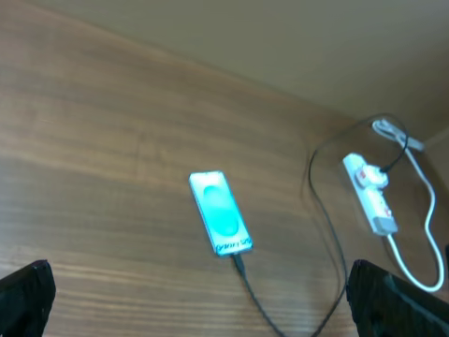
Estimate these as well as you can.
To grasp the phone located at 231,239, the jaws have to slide right.
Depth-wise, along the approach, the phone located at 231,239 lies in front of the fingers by 305 mm.
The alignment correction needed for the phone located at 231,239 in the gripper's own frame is 43 mm right and 233 mm down.
